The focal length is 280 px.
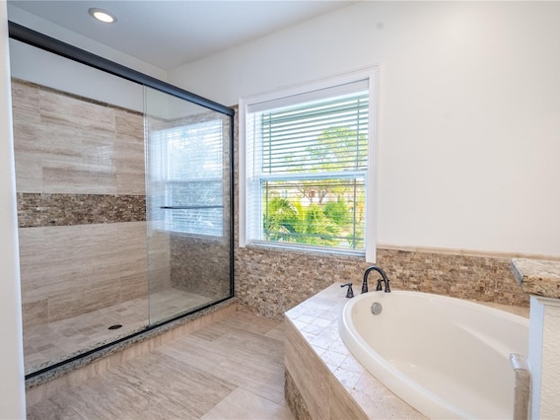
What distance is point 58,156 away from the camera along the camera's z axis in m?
2.54

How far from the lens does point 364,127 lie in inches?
86.8

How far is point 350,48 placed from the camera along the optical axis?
2187 mm

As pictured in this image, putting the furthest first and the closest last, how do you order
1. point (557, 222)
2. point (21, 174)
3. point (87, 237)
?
point (87, 237) > point (21, 174) > point (557, 222)

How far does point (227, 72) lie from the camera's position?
2937 millimetres

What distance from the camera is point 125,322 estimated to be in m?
2.47

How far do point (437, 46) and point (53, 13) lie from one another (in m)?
2.96

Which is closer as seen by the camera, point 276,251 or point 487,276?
point 487,276

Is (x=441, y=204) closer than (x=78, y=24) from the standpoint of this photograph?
Yes

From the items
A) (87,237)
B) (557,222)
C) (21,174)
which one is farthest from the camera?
(87,237)

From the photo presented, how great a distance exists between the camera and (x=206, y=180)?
9.46 ft

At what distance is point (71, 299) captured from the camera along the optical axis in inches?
104

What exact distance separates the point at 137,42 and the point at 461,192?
10.3ft

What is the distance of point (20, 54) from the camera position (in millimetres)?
2065

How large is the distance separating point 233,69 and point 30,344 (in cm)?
280

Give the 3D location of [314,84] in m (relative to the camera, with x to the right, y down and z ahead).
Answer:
(0.29, -1.05, 2.37)

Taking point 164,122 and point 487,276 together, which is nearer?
point 487,276

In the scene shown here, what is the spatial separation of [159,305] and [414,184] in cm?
236

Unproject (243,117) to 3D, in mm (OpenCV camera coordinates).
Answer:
(-357, -910, 2824)

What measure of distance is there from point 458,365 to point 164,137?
290 cm

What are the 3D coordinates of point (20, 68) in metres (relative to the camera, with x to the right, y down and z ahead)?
(-1.90, -1.04, 2.19)

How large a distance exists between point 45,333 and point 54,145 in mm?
1526

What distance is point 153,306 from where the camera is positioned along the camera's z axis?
2574mm
